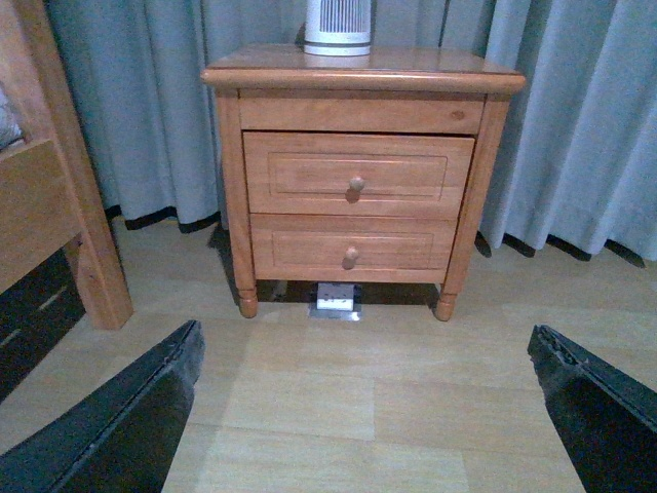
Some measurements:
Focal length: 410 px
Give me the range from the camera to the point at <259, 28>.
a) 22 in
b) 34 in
b)
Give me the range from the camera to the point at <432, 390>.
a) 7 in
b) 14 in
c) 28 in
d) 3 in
c)
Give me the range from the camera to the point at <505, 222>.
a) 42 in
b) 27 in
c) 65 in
a)
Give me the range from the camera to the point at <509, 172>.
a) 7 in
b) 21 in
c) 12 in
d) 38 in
d)
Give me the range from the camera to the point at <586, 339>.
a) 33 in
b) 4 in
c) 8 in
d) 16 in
a)
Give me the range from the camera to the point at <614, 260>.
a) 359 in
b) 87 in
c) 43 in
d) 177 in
c)
